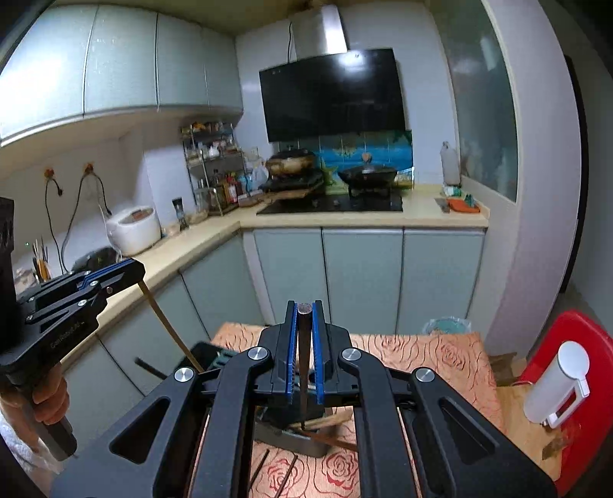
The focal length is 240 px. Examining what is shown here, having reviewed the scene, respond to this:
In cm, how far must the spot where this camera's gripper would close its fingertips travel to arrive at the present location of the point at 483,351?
49.3

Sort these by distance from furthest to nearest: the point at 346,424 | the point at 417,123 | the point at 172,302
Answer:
the point at 417,123 > the point at 172,302 > the point at 346,424

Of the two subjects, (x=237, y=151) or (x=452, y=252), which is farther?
(x=237, y=151)

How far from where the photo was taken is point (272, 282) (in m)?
1.303

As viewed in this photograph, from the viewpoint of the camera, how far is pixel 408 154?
1.258m

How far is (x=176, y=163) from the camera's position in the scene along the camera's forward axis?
118.3 cm

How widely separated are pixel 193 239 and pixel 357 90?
3.879 feet

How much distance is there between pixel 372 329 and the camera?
1.207 metres

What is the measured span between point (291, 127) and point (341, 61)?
0.533 metres

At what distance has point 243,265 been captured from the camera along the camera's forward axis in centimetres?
125.5

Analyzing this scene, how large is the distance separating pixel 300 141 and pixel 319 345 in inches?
61.54

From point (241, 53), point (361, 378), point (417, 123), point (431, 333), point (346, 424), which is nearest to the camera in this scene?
point (361, 378)

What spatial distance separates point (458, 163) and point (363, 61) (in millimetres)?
804

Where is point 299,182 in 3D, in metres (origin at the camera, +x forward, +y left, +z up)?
(1.158, 0.026, 0.345)

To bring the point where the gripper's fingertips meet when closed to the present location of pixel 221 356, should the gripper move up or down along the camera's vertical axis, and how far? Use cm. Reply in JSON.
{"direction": "down", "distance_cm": 11.2}

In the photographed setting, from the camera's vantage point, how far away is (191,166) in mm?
1264

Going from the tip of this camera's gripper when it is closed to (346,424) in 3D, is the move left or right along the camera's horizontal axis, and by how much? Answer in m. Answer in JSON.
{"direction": "right", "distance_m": 0.070}

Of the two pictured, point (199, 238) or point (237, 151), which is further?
point (237, 151)

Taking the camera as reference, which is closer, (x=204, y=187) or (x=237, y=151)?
(x=204, y=187)

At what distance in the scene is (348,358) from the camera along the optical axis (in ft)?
0.249

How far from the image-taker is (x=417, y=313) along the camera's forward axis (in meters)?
1.074

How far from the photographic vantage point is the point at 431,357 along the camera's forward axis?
0.404m

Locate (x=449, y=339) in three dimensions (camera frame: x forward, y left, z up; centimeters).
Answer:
(43.0, -32.7, -19.9)

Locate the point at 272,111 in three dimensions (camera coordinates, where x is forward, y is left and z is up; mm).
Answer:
(1291, 201, 881)

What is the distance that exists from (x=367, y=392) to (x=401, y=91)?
5.072 ft

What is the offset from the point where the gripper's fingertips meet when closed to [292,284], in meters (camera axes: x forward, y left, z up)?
(1.130, 0.065, -0.143)

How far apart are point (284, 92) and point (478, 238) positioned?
1.329 meters
